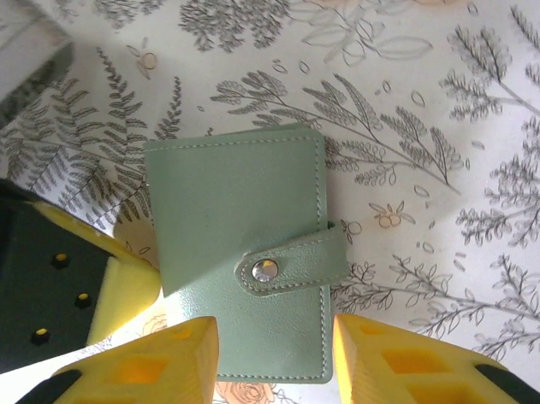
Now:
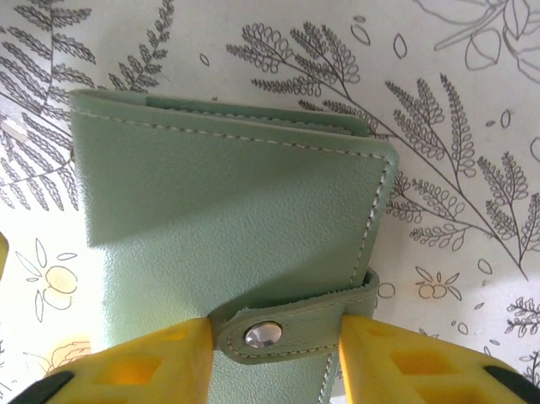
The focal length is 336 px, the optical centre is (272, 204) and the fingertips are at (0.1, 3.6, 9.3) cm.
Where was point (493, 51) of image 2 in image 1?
[360, 52]
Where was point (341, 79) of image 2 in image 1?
[276, 95]
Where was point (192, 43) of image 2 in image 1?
[192, 102]
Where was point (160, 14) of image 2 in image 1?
[174, 92]
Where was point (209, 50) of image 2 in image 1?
[202, 103]
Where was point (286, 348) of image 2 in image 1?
[284, 281]
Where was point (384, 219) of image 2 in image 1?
[331, 174]
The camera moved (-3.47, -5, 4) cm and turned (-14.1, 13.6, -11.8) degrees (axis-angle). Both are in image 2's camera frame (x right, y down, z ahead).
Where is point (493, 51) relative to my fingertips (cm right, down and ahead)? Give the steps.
In image 1: (360, 52)
Lens distortion: small
Without the rotation = (360, 52) rotated by (14.1, -13.6, 11.8) degrees = (326, -35)
Parallax in x = 326 - 493 = -167 px
Pixels from centre = 326 - 272 = 54 px
Depth = (focal length * move right - pixels from centre * move ahead) / parallax = (336 * (-3.47) - 54 * 4) / (-167) = (-1165.92 - 216) / (-167) = -1381.92 / (-167) = 8.3 cm
Right of the camera ~ 5.6 cm
Down from the camera ~ -3.9 cm
From the fingertips = (right, down, depth) - fingertips = (5.6, -3.9, 8.3) - (0.1, 3.6, 9.3) = (5.5, -7.5, -1.0) cm
Would the fingertips close on that exact spot? no
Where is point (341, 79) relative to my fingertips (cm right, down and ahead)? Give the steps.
In image 1: (276, 95)
Lens distortion: small
Without the rotation = (276, 95) rotated by (14.1, -13.6, 11.8) degrees = (226, -15)
Parallax in x = 226 - 341 = -115 px
Pixels from centre = 226 - 272 = -46 px
Depth = (focal length * move right - pixels from centre * move ahead) / parallax = (336 * (-3.47) - (-46) * 4) / (-115) = (-1165.92 - (-184)) / (-115) = -981.92 / (-115) = 8.5 cm
Right of the camera = (x - centre x) * depth / focal length = (341 - 272) * 8.5 / 336 = 1.7 cm
Down from the camera = (y - centre y) * depth / focal length = (79 - 204) * 8.5 / 336 = -3.2 cm
From the fingertips = (right, down, depth) - fingertips = (1.7, -3.2, 8.5) - (0.1, 3.6, 9.3) = (1.6, -6.8, -0.8) cm
Would the fingertips close on that exact spot? no
